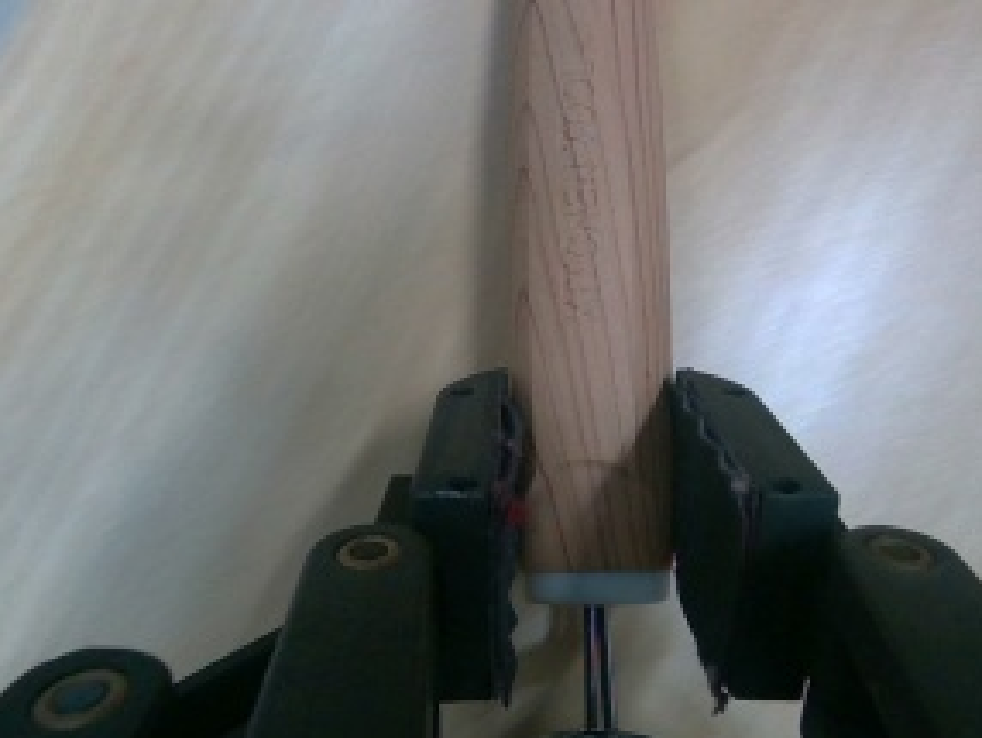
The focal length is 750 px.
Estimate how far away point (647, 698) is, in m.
0.117
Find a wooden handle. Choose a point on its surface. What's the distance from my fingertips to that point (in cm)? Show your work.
Where the fingertips would meet: pixel (588, 425), depth ≈ 11.2 cm
Wooden handle: pixel (588, 238), depth ≈ 9.5 cm
Forward = object depth - fingertip depth = 9.5 - 11.2 = -1.7 cm
Right of the fingertips ≈ -0.1 cm
Down from the fingertips ≈ -2.4 cm
Distance = √(forward² + right² + down²) = √((-1.7)² + (-0.1)² + (-2.4)²) = 2.9 cm
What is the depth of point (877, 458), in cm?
12.2
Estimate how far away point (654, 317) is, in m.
0.096
